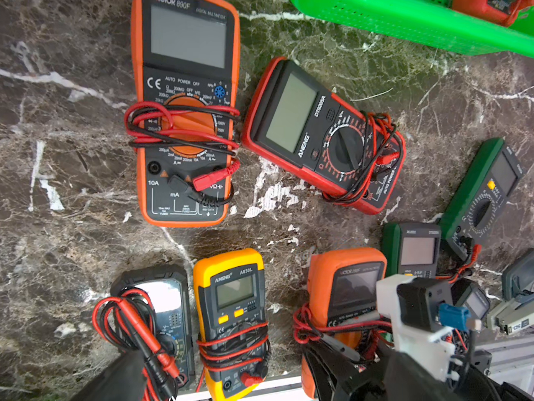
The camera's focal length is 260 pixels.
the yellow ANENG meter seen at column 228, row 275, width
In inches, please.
2.6

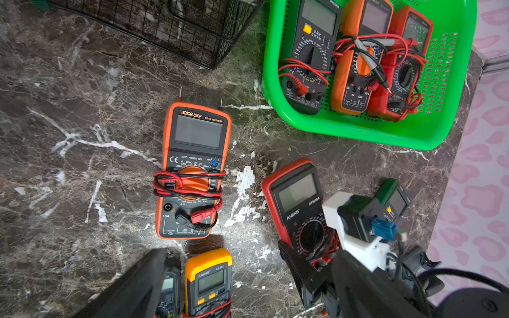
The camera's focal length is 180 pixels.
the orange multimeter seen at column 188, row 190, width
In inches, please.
3.0

